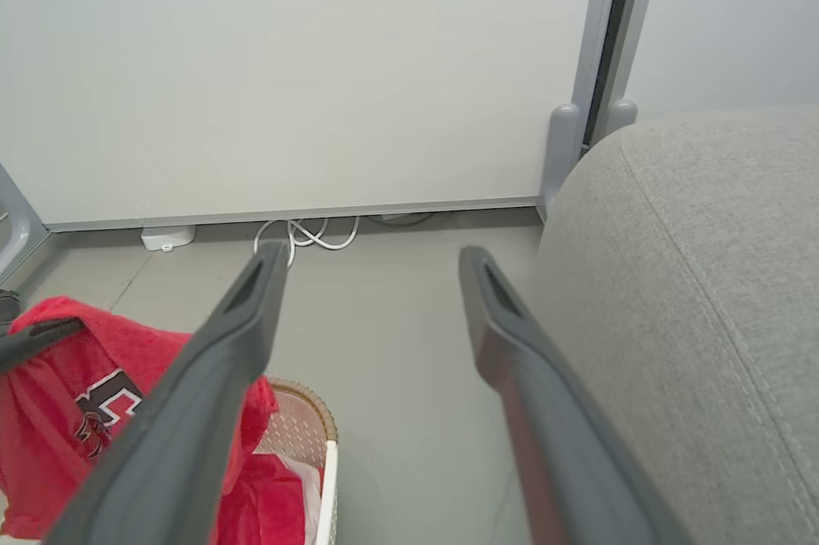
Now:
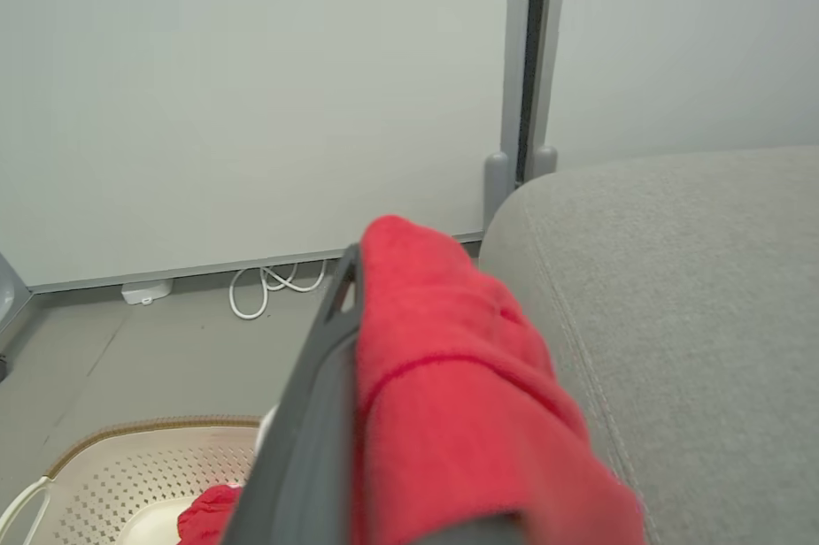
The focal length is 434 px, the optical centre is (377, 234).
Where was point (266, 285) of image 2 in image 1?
[293, 239]
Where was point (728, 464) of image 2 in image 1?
out of view
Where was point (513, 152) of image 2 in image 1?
[586, 105]
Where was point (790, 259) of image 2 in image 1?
out of view
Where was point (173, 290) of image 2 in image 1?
[196, 238]
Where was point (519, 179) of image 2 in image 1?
[587, 137]
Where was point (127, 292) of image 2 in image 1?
[148, 237]
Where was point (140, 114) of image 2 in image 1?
[165, 35]
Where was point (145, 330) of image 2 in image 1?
[163, 278]
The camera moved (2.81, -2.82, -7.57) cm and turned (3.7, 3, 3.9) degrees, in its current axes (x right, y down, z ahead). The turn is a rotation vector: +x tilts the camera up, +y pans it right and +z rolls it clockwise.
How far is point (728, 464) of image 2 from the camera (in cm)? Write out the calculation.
Same point in image 1: out of view, so can't triangulate
Estimated depth ≈ 20.1 cm
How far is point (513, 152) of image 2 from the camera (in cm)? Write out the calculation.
Same point in image 1: (586, 105)
Lens distortion: small
Corrected for the turn = (586, 105) rotated by (-3.7, -3, -3.9) degrees = (547, 125)
Parallax in x = 547 − 513 = 34 px
Pixels from centre = 547 − 377 = 170 px
Depth = (focal length × move right − pixels from centre × move ahead) / parallax = (434 × 2.81 − 170 × (-7.57)) / 34 = (1219.54 − (-1286.9)) / 34 = 2506.44 / 34 = 73.7 cm
